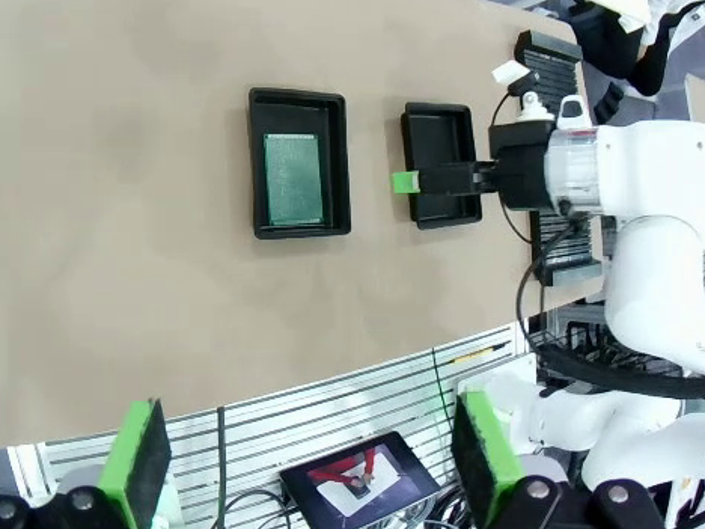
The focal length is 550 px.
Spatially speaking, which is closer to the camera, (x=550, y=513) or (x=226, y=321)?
(x=550, y=513)

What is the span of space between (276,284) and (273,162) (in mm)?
158

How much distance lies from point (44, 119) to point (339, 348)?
1.600 feet

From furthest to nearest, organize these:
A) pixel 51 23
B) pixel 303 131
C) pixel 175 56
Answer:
pixel 303 131
pixel 175 56
pixel 51 23

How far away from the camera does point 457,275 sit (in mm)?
875

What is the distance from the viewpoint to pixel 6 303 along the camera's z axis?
20.11 inches

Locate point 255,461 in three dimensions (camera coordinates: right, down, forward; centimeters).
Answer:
(-15.5, 32.5, 84.0)

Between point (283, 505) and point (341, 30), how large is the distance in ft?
2.53

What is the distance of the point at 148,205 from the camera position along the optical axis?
0.60 m

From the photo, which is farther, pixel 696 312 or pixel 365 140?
pixel 365 140

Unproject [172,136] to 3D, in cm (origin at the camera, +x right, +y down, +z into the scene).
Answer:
(-21.4, -15.3, 61.0)

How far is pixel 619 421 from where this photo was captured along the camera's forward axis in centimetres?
85.1

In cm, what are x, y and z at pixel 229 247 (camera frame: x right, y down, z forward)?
(-15.2, -2.0, 65.9)

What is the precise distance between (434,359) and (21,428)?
28.98 inches

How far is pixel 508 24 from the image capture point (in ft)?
3.10

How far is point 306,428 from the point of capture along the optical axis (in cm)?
88.7

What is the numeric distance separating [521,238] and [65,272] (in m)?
0.76

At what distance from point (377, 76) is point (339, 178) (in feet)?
0.60

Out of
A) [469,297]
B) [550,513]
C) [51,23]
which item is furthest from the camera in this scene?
[469,297]

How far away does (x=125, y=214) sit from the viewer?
585 millimetres

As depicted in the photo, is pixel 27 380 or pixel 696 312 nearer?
pixel 696 312

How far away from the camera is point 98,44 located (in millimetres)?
551

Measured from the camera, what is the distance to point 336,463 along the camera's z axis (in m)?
0.90
